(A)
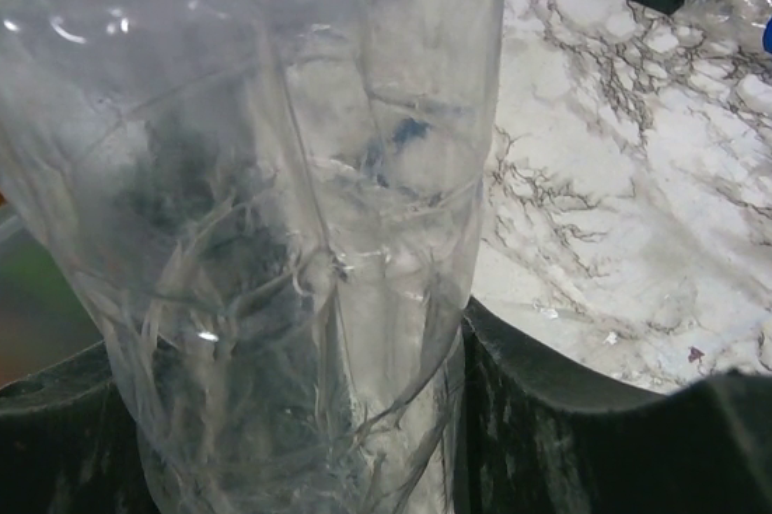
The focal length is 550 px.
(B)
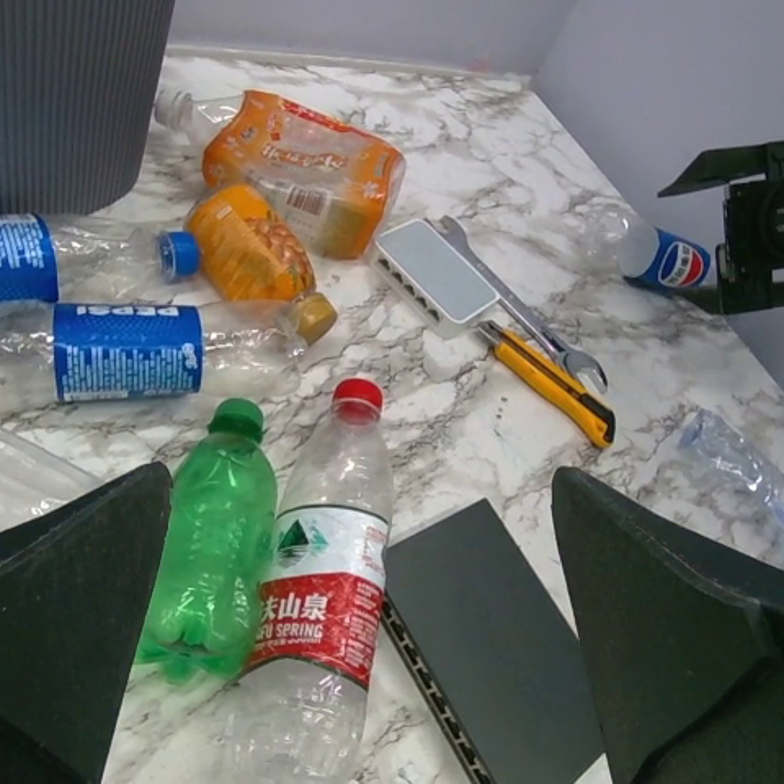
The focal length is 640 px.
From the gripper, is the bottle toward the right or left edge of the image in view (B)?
Left.
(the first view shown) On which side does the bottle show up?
Right.
